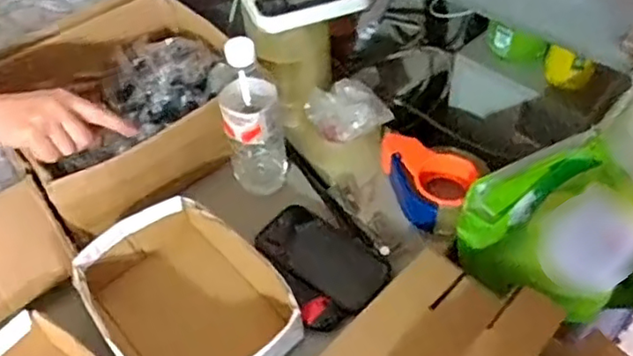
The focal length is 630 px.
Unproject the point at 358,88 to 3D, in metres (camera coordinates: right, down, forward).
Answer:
(0.056, -0.120, 0.843)

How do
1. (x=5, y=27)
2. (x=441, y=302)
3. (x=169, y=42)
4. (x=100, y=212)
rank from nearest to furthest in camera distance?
(x=441, y=302) → (x=100, y=212) → (x=169, y=42) → (x=5, y=27)

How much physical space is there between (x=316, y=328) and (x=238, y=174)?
0.798 ft

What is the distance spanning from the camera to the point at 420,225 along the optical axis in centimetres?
79.4

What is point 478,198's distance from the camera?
2.417 feet

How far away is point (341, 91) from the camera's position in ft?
2.814

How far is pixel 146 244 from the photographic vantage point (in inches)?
30.10

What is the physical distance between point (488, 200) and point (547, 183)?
80mm

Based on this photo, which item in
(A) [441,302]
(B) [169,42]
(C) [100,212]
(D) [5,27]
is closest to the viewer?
(A) [441,302]

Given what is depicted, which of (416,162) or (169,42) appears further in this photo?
(169,42)

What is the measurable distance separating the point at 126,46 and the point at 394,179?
44.4 cm

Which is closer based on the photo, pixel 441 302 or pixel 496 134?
pixel 441 302

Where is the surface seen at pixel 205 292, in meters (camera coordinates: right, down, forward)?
(-0.140, 0.146, 0.794)

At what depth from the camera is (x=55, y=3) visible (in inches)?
40.40

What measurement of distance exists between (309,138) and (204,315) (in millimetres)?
276

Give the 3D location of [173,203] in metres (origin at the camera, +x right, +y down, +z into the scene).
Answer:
(-0.175, 0.031, 0.764)

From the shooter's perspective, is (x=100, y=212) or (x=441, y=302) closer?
(x=441, y=302)

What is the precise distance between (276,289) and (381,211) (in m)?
0.189

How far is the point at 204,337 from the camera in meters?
0.789

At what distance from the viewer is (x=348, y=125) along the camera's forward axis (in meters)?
0.862

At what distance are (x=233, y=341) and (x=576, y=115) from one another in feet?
1.770

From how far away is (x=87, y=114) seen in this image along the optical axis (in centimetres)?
74.3

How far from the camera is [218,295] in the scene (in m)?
0.797
